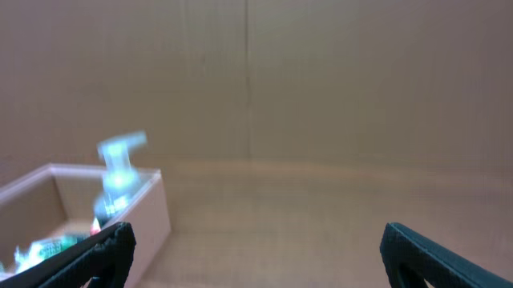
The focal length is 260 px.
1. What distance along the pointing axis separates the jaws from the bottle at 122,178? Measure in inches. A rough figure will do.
8in.
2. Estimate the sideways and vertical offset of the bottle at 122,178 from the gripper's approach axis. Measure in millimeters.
Left by 160mm and down by 97mm.
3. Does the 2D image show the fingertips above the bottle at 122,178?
No.
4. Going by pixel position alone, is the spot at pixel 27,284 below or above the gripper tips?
Below.
